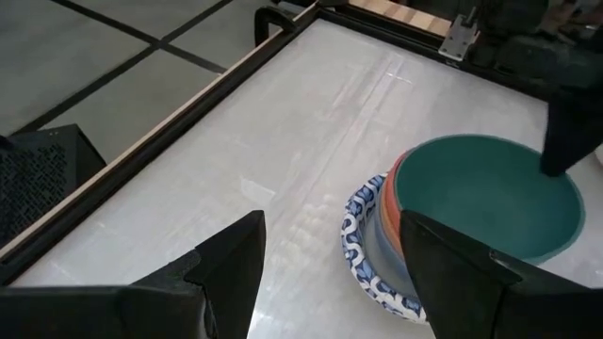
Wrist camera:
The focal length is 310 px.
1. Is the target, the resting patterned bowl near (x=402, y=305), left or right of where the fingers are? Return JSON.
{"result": "right"}
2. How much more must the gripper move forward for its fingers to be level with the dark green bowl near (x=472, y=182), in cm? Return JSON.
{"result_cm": 23.0}
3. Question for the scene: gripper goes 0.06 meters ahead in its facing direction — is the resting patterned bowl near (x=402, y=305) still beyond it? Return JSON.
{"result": true}
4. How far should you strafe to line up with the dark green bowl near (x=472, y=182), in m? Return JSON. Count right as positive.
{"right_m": 0.184}
